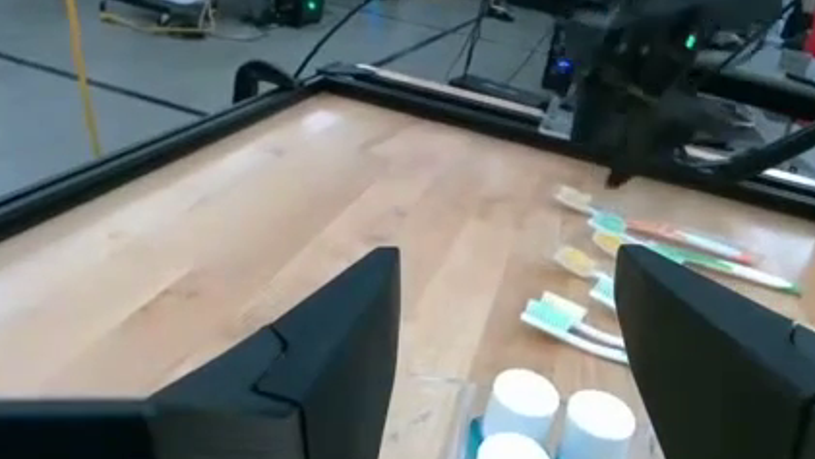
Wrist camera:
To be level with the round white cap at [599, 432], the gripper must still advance 0.063 m.
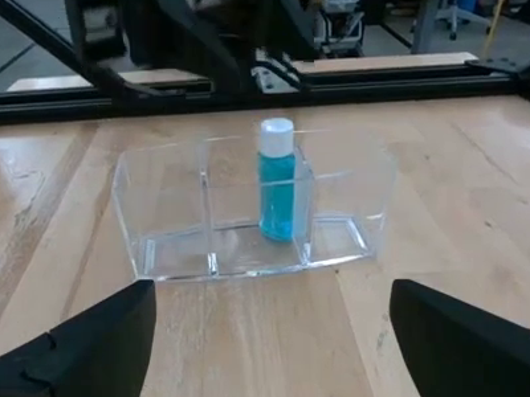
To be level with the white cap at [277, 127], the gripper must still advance 0.192 m.
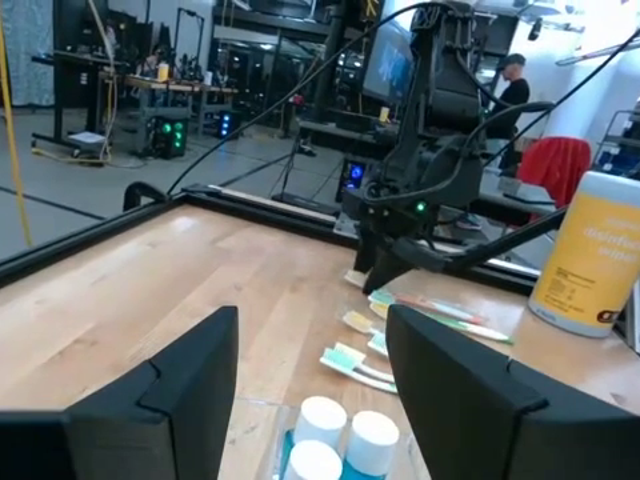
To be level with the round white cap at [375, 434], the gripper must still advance 0.065 m.
